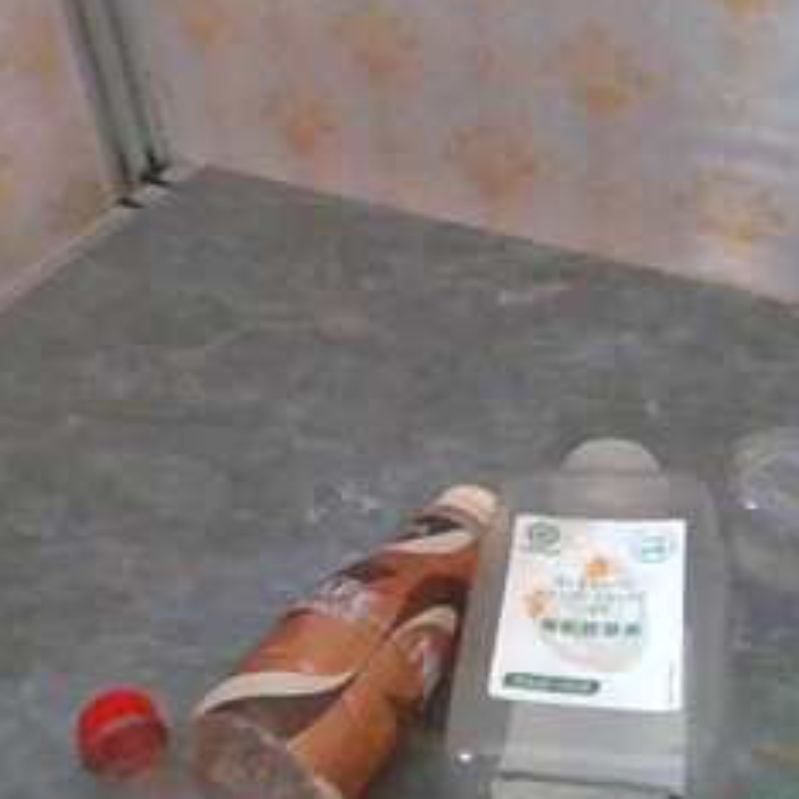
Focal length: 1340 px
- the white-label bottle at column 589, row 688 - width: 8.4 cm
